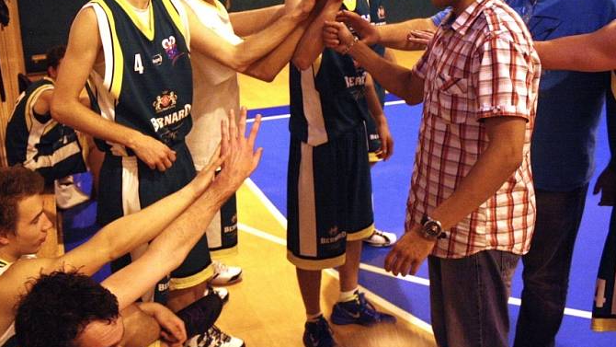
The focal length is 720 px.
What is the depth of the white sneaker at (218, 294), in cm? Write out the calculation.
Edges: (207, 287), (229, 298)
Physical size across the line of sight ≈ 12.9 cm
Apparent size = √((229 − 207)² + (298 − 287)²) = 25 px
Distance = focal length × physical size / apparent size = 720 × 12.9 / 25 = 371.5 cm
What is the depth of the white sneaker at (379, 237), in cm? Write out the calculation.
Edges: (368, 236), (395, 242)
Physical size across the line of sight ≈ 16.2 cm
Apparent size = √((395 − 368)² + (242 − 236)²) = 28 px
Distance = focal length × physical size / apparent size = 720 × 16.2 / 28 = 416.6 cm
